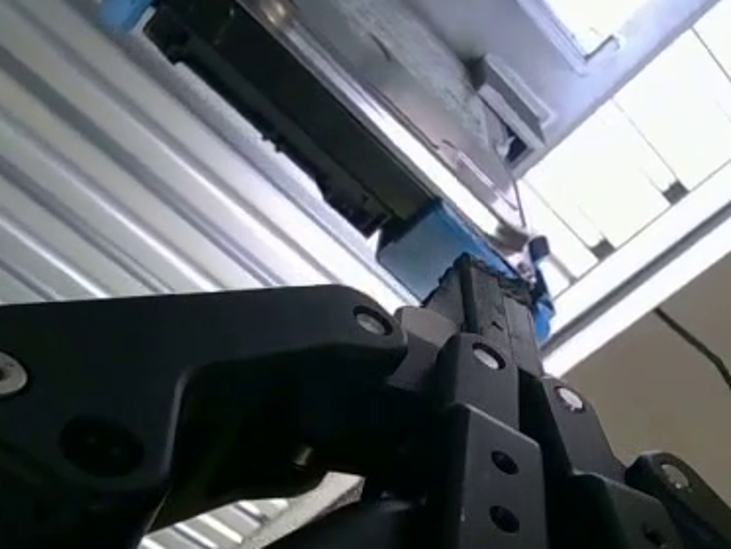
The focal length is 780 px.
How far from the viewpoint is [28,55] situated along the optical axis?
0.330 metres

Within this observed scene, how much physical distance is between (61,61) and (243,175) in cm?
8.2

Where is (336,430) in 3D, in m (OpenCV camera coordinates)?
(-0.004, 0.022, 0.110)

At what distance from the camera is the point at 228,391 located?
95mm

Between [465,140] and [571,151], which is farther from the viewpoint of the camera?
[571,151]

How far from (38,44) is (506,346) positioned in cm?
26.8

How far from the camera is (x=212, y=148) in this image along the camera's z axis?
1.117ft

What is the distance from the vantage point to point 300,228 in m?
0.354

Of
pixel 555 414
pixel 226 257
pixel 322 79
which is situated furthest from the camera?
pixel 226 257

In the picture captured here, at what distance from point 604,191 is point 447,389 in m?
0.248

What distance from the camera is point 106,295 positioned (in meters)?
0.392

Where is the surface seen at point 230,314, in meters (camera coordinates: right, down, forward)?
(-0.017, 0.005, 0.101)

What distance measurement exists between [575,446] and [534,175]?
9.29 inches

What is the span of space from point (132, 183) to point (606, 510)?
0.300 metres

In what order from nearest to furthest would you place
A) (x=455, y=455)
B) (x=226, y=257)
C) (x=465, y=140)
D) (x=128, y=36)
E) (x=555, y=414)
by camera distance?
(x=455, y=455), (x=555, y=414), (x=465, y=140), (x=128, y=36), (x=226, y=257)

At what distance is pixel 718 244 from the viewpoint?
1.093 ft

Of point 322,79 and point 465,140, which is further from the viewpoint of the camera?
point 465,140

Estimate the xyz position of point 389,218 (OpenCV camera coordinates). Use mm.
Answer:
(6, -12, 175)

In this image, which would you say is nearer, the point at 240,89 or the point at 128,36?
the point at 240,89

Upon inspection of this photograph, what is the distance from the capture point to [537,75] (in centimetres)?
30.1

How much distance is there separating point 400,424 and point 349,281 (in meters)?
0.254

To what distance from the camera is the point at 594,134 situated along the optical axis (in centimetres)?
31.9

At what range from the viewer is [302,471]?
107 millimetres
